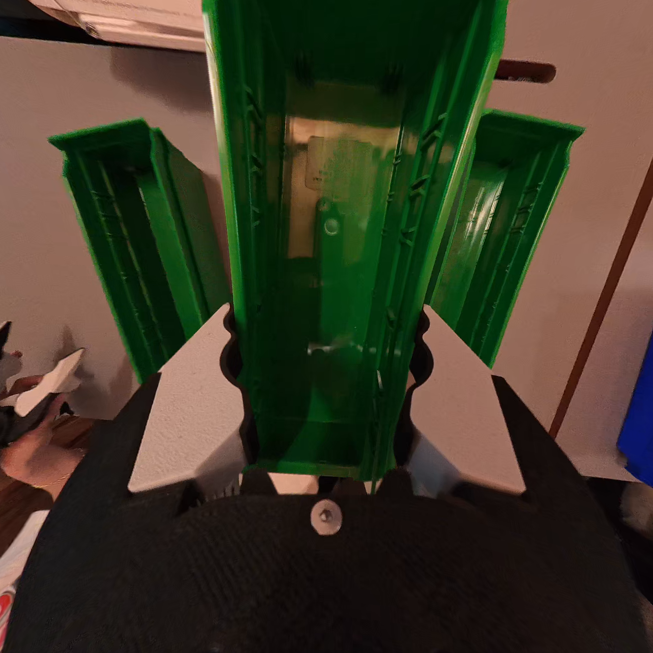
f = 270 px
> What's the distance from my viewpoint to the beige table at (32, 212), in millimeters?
It's roughly 422 millimeters from the lens.
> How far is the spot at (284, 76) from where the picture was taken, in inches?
6.4 inches.
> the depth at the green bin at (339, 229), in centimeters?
Around 19.3 centimeters.
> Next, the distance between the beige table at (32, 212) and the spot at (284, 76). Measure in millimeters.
They're about 502 millimeters apart.
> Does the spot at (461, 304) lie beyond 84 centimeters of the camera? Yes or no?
No.
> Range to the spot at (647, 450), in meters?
Around 0.431 meters.
